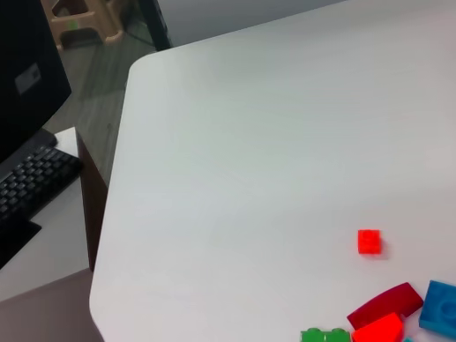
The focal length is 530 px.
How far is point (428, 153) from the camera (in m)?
0.449
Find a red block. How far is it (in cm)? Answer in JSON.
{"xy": [369, 242], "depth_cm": 39.2}
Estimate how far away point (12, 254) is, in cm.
80.4
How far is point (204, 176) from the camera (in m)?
0.512
